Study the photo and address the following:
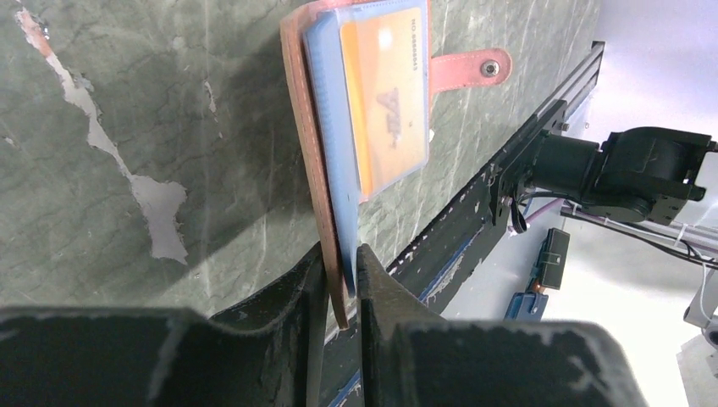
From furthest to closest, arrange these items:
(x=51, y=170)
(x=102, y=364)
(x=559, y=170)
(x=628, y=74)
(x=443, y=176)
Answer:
1. (x=628, y=74)
2. (x=559, y=170)
3. (x=443, y=176)
4. (x=51, y=170)
5. (x=102, y=364)

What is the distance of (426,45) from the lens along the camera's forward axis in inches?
7.65

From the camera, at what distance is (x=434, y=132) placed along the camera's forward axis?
0.254m

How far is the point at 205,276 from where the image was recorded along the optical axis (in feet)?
0.492

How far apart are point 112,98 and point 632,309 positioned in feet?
3.529

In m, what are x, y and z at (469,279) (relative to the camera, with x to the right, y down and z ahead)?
(0.123, 0.081, 0.401)

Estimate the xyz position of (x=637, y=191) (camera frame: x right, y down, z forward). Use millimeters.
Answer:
(263, -14, 340)

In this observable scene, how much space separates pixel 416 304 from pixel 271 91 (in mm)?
104

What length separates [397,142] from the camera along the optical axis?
206 millimetres

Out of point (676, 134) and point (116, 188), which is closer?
point (116, 188)

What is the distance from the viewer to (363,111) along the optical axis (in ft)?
0.583

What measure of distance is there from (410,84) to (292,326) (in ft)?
0.515

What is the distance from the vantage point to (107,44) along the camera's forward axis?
0.102 meters

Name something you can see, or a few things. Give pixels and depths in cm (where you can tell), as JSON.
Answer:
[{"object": "orange-yellow card", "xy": [390, 85], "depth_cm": 18.6}, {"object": "light blue card", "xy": [328, 127], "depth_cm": 10.9}, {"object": "card holder", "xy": [297, 111]}]

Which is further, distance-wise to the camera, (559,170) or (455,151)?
(559,170)

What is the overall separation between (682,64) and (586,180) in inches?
12.54

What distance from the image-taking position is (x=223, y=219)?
0.148 metres

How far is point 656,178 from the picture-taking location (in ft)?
1.076
